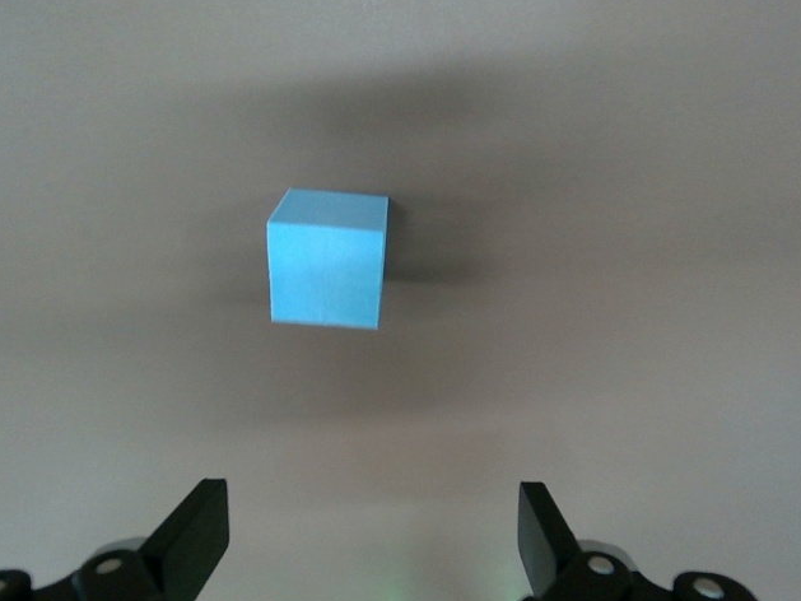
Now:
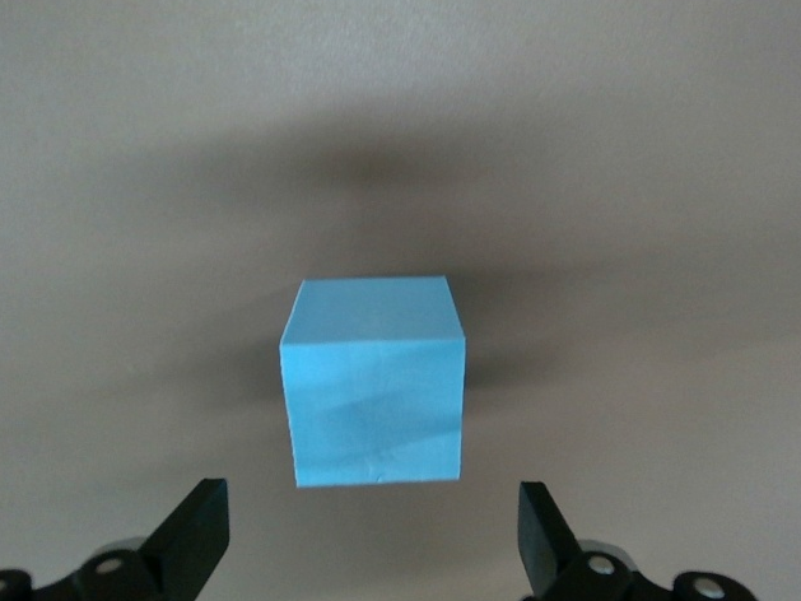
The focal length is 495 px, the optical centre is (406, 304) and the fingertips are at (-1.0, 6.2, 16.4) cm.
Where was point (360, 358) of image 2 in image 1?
[316, 237]
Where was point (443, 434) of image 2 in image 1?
[367, 294]
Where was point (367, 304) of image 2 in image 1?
[329, 207]
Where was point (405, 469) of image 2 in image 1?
[342, 316]
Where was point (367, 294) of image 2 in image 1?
[331, 201]
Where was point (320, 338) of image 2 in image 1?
[293, 221]
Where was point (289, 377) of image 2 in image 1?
[271, 245]
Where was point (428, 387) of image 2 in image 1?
[358, 261]
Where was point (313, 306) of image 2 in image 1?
[294, 202]
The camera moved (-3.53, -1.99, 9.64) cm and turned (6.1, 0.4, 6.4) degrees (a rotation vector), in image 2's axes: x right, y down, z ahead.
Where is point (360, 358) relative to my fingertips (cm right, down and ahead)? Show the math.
In image 1: (316, 237)
Lens distortion: small
Without the rotation = (316, 237) rotated by (-6.1, -0.4, -6.4) degrees = (309, 300)
Shift in y = 300 - 358 = -58 px
Pixels from centre = 300 - 304 = -4 px
Depth = (focal length * move down - pixels from centre * move ahead) / shift = (495 * (-1.99) - (-4) * 9.64) / (-58) = (-985.05 - (-38.56)) / (-58) = -946.49 / (-58) = 16.3 cm
Right of the camera = (x - centre x) * depth / focal length = (360 - 406) * 16.3 / 495 = -1.5 cm
Down from the camera = (y - centre y) * depth / focal length = (358 - 304) * 16.3 / 495 = 1.8 cm
Offset = (right, down, depth) - fingertips = (-1.5, 1.8, 16.3) - (-1.0, 6.2, 16.4) = (-0.5, -4.4, -0.1) cm
Between the fingers? no
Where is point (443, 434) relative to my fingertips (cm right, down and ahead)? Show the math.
In image 1: (367, 294)
Lens distortion: small
Without the rotation = (367, 294) rotated by (-6.1, -0.4, -6.4) degrees = (365, 351)
Shift in y = 351 - 434 = -83 px
Pixels from centre = 351 - 304 = 47 px
Depth = (focal length * move down - pixels from centre * move ahead) / shift = (495 * (-1.99) - 47 * 9.64) / (-83) = (-985.05 - 453.08) / (-83) = -1438.13 / (-83) = 17.3 cm
Right of the camera = (x - centre x) * depth / focal length = (443 - 406) * 17.3 / 495 = 1.3 cm
Down from the camera = (y - centre y) * depth / focal length = (434 - 304) * 17.3 / 495 = 4.5 cm
Offset = (right, down, depth) - fingertips = (1.3, 4.5, 17.3) - (-1.0, 6.2, 16.4) = (2.3, -1.7, 0.9) cm
Between the fingers? maybe
